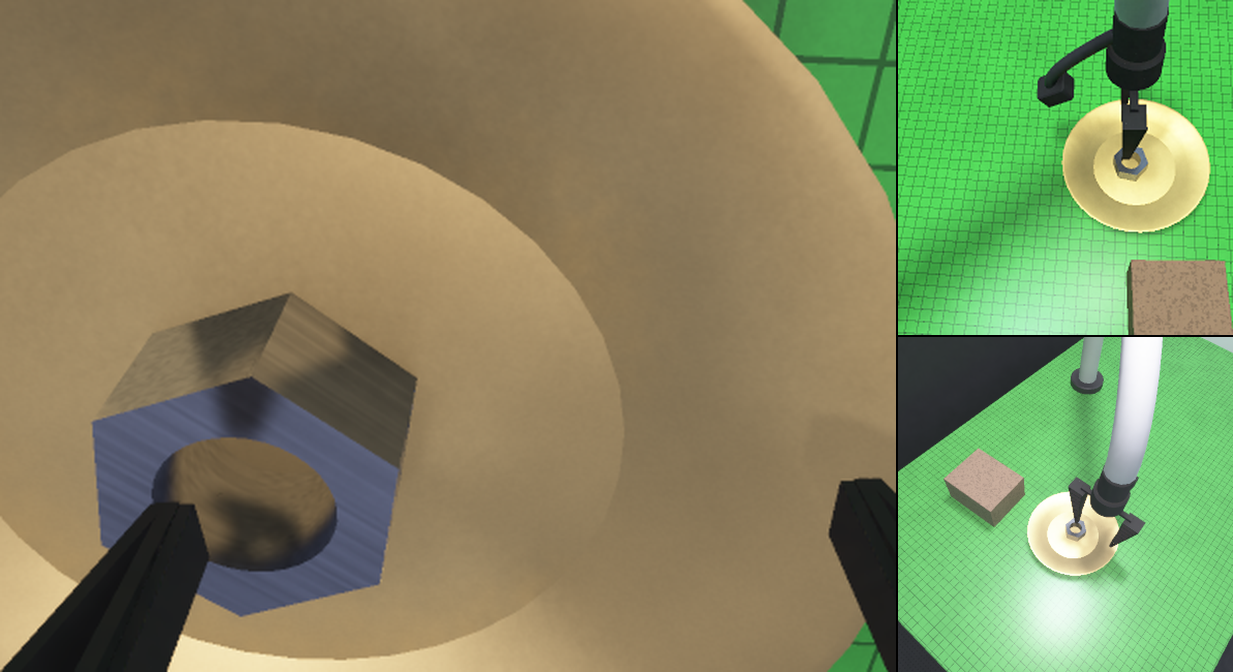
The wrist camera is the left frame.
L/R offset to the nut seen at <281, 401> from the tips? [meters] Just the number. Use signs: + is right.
-0.03
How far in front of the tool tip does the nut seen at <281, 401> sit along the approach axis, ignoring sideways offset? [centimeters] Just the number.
1
